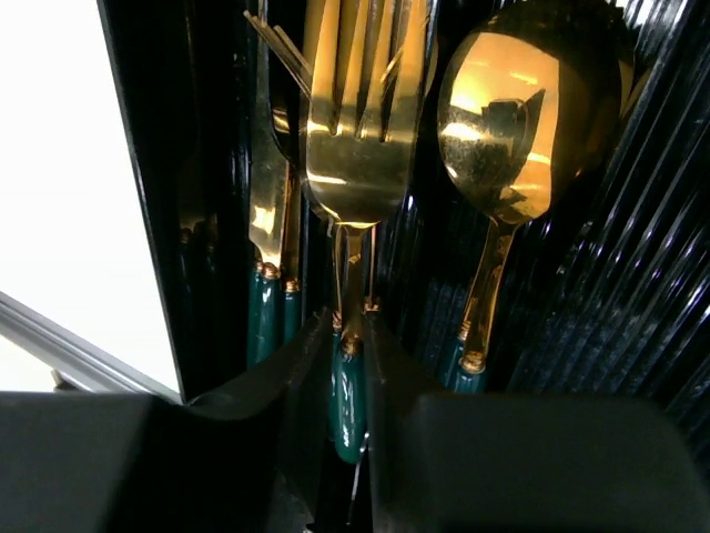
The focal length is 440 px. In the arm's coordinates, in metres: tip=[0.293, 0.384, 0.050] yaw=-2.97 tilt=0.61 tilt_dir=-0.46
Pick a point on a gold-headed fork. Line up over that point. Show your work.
Gold-headed fork: pixel (355, 133)
Where the gripper would land: (347, 319)
Offset right in the image ≈ 0.008 m
Offset up in the image ≈ 0.065 m
Image right, in the arm's axes = (cos(yaw), sin(yaw)) = (cos(-2.97), sin(-2.97)) = (-0.985, -0.171)
Image up, in the arm's axes = (-sin(yaw), cos(yaw)) = (0.171, -0.985)
Move = offset right · image right + offset up · image up = 0.008 · (-0.985, -0.171) + 0.065 · (0.171, -0.985) = (0.003, -0.065) m
Target = tip + move = (0.293, 0.384) + (0.003, -0.065) = (0.296, 0.319) m
Distance to move = √(0.003² + (-0.065)²) = 0.065 m
Already lined up (within 0.02 m)? 0.065 ≥ 0.02, so no
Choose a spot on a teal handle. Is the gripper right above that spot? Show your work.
Teal handle: pixel (468, 381)
Where the gripper would land: (347, 319)
Offset right in the image ≈ 0.042 m
Offset up in the image ≈ -0.015 m
Image right, in the arm's axes = (cos(yaw), sin(yaw)) = (cos(-2.97), sin(-2.97)) = (-0.985, -0.171)
Image up, in the arm's axes = (-sin(yaw), cos(yaw)) = (0.171, -0.985)
Move = offset right · image right + offset up · image up = 0.042 · (-0.985, -0.171) + (-0.015) · (0.171, -0.985) = (-0.044, 0.008) m
Target = tip + move = (0.293, 0.384) + (-0.044, 0.008) = (0.249, 0.392) m
Distance to move = √((-0.044)² + 0.008²) = 0.045 m
Lined up (within 0.02 m)? 0.045 ≥ 0.02, so no
